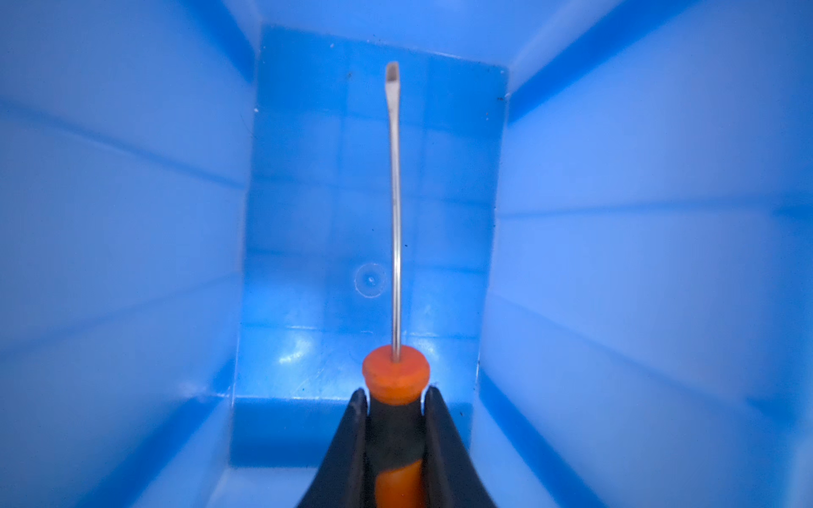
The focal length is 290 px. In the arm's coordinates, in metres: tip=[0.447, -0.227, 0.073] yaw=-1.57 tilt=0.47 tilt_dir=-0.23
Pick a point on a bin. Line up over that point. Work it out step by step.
Bin: at (608, 128)
Going straight down, the gripper lands at: (382, 348)
Offset right in the picture: about 0.063 m
Offset up in the picture: about 0.083 m
Picture right, in the arm's axes = (cos(yaw), sin(yaw)) = (cos(-1.57), sin(-1.57)) = (0.001, -1.000)
Picture up, in the arm's axes = (-sin(yaw), cos(yaw)) = (1.000, 0.001)
Move = offset right * picture right + offset up * picture up = 0.063 * (0.001, -1.000) + 0.083 * (1.000, 0.001) = (0.083, -0.063) m
Target = tip + move = (0.447, -0.227) + (0.083, -0.063) = (0.530, -0.290) m
Length of the move = sqrt(0.083^2 + (-0.063)^2) = 0.104 m
Lined up already (within 0.02 m)? 0.104 >= 0.02, so no
